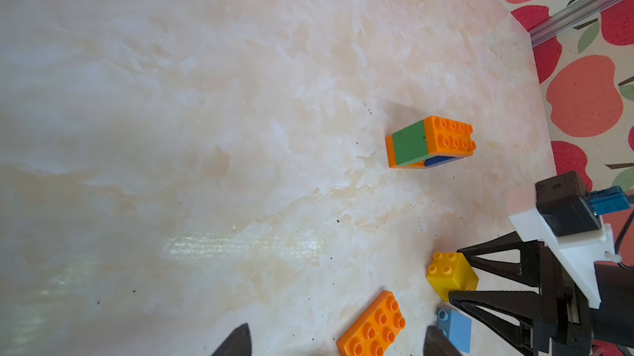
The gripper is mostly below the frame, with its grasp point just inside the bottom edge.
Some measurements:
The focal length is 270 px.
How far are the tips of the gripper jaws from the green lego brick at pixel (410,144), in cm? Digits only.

19.7

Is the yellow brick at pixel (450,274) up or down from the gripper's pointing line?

down

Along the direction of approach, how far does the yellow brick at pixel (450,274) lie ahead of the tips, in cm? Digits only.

13.5

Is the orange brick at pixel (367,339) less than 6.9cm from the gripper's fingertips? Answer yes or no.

No.

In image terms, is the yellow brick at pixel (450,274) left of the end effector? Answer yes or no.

No.

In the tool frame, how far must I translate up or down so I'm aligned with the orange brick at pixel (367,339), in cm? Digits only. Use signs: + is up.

-10.6

